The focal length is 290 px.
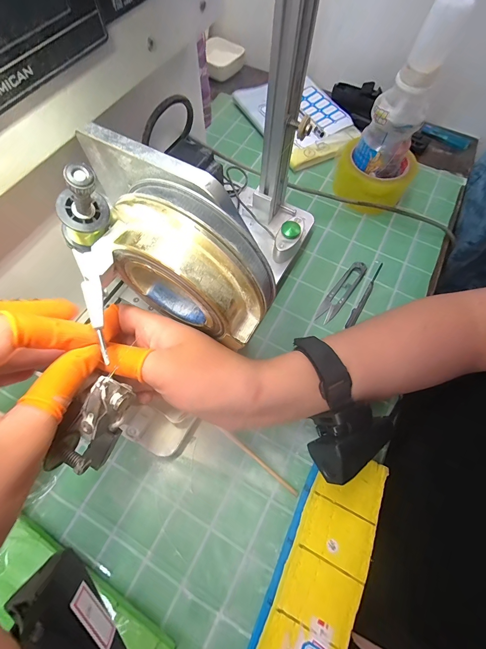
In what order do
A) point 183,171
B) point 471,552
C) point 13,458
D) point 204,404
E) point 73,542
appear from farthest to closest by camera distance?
1. point 471,552
2. point 73,542
3. point 204,404
4. point 183,171
5. point 13,458

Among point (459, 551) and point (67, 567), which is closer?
point (67, 567)

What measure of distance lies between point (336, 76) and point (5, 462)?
1.013 metres

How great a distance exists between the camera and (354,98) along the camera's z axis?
1.619 feet

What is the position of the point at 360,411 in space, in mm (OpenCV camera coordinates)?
(89, 66, 217)

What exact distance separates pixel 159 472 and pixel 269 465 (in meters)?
0.109

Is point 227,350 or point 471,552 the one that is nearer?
point 227,350

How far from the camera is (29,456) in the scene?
129 mm

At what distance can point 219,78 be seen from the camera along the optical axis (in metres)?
0.536

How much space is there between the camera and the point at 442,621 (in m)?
0.325

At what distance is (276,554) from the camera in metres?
0.258

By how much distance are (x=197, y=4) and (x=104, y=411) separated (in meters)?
0.321

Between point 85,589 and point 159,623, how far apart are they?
0.116 metres

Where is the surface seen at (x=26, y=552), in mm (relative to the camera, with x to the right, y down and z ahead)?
(-184, 194, 244)

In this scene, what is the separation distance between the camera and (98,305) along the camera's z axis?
17.0cm

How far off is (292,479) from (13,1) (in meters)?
0.370

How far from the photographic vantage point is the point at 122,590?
24.1cm

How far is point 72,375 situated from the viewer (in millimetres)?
164

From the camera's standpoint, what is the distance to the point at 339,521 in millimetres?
248

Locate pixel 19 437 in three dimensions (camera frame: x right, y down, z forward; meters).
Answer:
(-0.101, 0.051, 0.130)

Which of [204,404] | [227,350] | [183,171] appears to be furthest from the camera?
[227,350]

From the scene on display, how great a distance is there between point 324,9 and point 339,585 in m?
1.005

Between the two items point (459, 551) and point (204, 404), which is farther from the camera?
point (459, 551)
